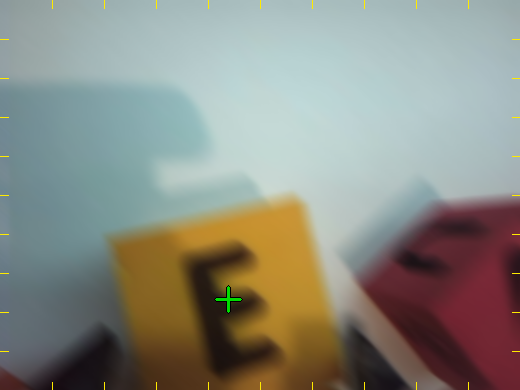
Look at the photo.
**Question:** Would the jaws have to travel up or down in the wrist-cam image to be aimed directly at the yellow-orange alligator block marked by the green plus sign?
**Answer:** Up.

